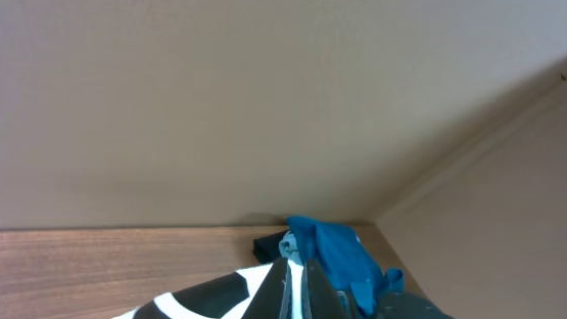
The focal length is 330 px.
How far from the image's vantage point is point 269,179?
2.056ft

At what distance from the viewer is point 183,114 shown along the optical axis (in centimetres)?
44.0

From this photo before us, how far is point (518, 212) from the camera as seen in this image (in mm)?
764

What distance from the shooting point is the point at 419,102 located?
61.1 cm

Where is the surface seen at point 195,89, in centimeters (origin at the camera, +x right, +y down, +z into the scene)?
(-10.9, -8.7, 41.7)

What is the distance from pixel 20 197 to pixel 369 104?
20.60 inches

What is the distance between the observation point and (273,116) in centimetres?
50.0

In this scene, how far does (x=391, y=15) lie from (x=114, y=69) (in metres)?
0.35

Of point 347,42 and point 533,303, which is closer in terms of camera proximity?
point 347,42

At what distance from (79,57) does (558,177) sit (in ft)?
3.02

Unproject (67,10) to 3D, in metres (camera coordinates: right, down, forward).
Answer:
(-0.194, -0.134, 0.304)

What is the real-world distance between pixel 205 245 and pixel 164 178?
0.609ft

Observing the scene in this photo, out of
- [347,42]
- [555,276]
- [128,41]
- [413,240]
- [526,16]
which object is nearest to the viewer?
[128,41]

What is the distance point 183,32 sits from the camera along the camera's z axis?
355mm

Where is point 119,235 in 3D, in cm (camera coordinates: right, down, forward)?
(-27.3, 12.7, 56.4)

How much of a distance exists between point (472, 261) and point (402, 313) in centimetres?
70.1

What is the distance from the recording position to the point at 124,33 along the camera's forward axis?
335 millimetres

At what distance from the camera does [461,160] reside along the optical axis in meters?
0.85

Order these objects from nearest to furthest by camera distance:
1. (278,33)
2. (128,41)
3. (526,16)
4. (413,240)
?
(128,41), (278,33), (526,16), (413,240)

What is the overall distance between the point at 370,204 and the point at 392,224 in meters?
0.15

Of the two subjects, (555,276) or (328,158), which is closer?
(328,158)

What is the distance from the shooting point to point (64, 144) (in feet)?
1.34
